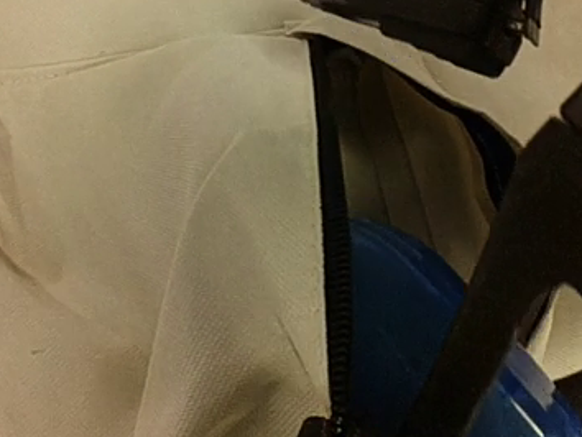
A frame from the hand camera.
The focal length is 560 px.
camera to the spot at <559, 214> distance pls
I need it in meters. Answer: About 0.063m
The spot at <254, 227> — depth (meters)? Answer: About 0.129m
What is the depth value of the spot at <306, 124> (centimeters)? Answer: About 13.9cm
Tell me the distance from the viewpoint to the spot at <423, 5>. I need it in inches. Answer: About 4.0in
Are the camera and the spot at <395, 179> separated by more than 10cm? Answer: Yes
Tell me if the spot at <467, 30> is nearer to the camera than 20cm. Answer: Yes
